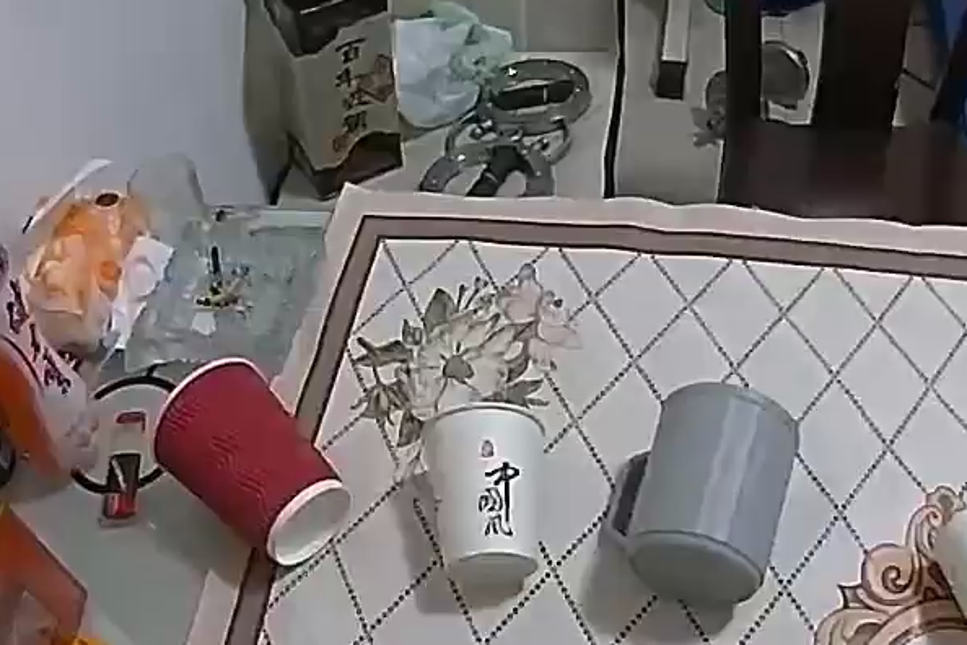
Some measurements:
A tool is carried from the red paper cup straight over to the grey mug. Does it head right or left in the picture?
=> right
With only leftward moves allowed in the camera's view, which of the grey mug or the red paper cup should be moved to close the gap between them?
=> the grey mug
